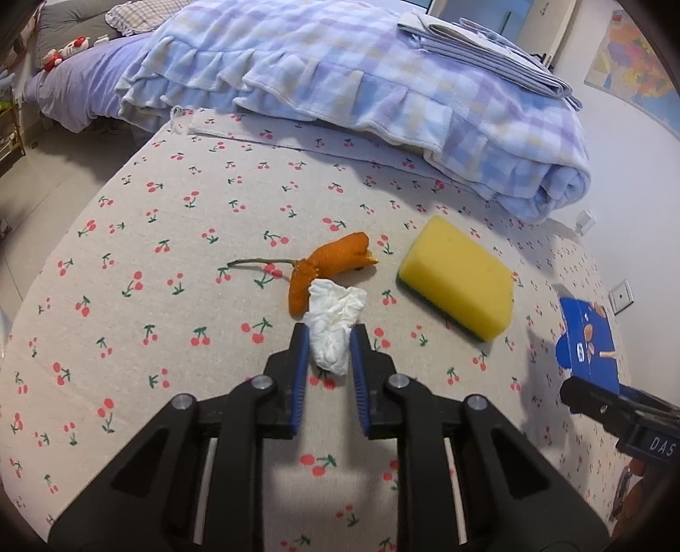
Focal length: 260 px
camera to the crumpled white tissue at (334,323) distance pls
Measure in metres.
It's roughly 0.126 m from the lens.
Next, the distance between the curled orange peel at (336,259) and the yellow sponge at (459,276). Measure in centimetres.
approx 8.0 cm
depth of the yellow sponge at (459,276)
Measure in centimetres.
I'd estimate 15.2 cm.
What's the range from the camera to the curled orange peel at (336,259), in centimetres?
The curled orange peel at (336,259) sits about 14.4 cm away.
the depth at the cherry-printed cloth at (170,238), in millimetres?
Maybe 149 mm.
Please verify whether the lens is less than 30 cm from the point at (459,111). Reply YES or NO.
YES
